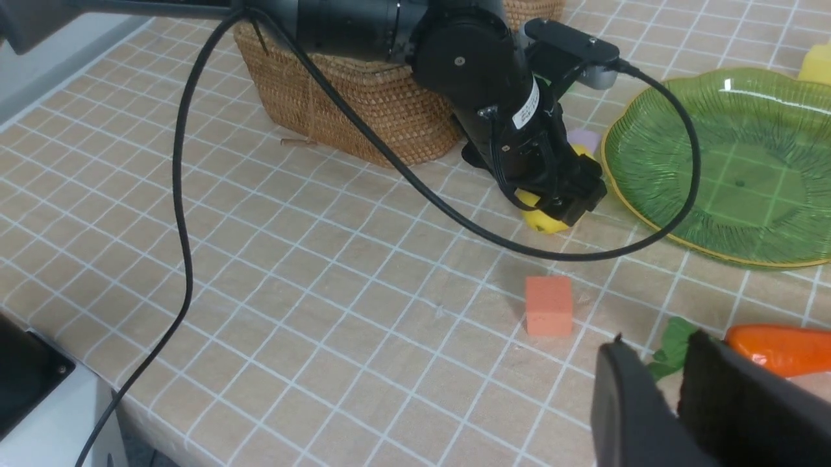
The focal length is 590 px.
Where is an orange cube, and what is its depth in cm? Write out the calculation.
Pixel: (549, 305)
Opposite edges: (549, 276), (549, 335)
Size in pixels = 335 - 276 = 59 px
True size ≈ 4.8 cm
Depth = focal length * true size / size in pixels = 590 * 4.8 / 59 = 48.0 cm
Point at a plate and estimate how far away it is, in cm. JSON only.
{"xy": [757, 224], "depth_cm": 52.0}
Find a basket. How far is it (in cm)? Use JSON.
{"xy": [405, 111], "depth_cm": 58.3}
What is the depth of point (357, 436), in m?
0.456
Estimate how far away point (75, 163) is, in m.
0.744
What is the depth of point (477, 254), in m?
0.551
